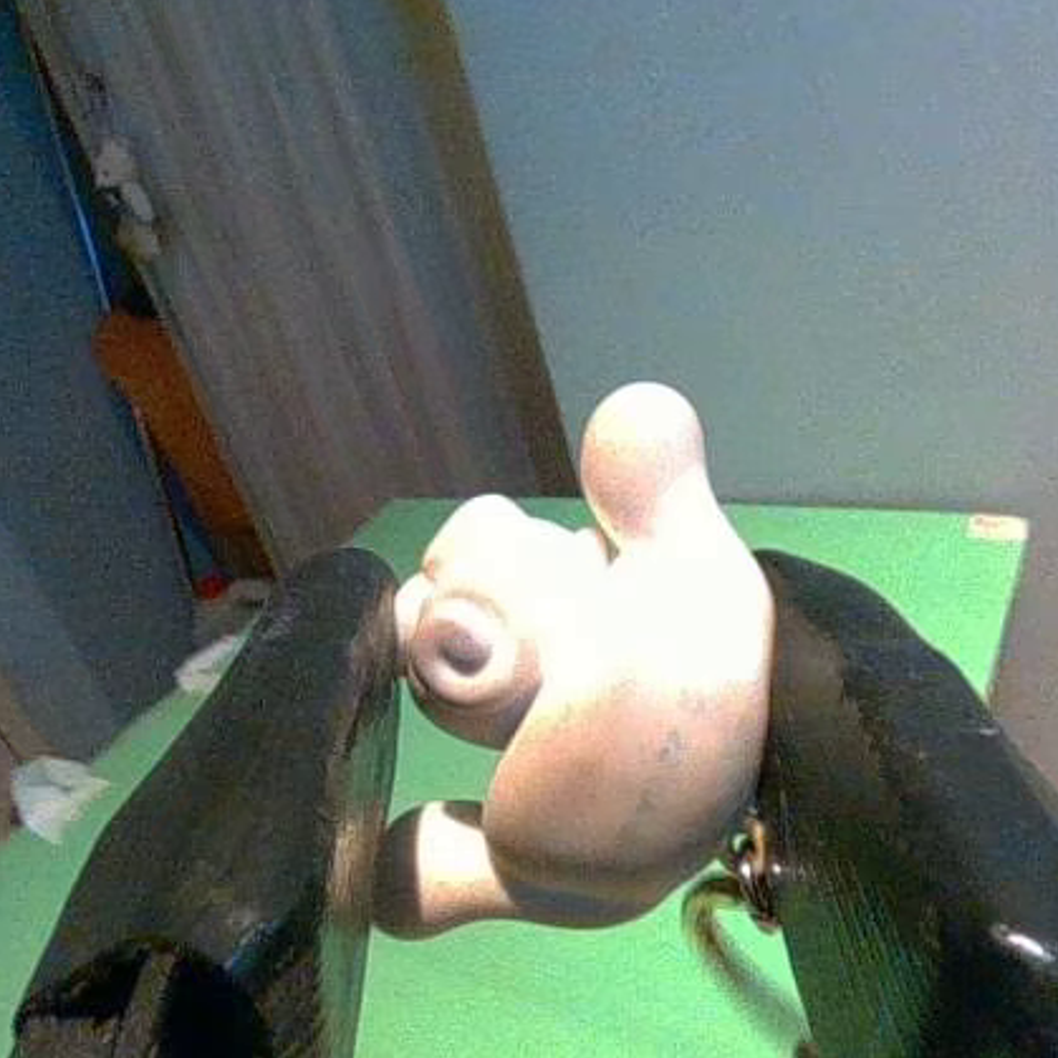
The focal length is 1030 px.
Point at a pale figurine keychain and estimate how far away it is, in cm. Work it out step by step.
Location: (602, 655)
Endpoints: (561, 925), (601, 401)
Size in pixels = sqrt((601 - 561)^2 + (925 - 401)^2) = 526 px
True size ≈ 4.4 cm
Depth = focal length * true size / size in pixels = 1030 * 4.4 / 526 = 8.6 cm
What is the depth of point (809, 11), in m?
0.502
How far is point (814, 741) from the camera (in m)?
0.073
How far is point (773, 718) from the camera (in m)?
0.080
